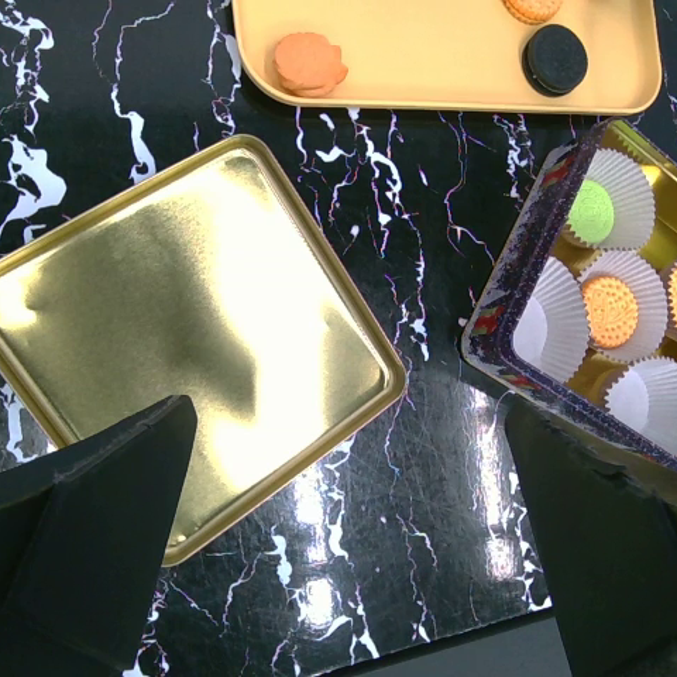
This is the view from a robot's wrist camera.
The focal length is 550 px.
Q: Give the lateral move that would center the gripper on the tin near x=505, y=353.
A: Right by 3.3 in
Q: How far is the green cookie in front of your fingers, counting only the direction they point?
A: About 9.0 in
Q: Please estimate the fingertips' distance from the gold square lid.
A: About 7.0 in
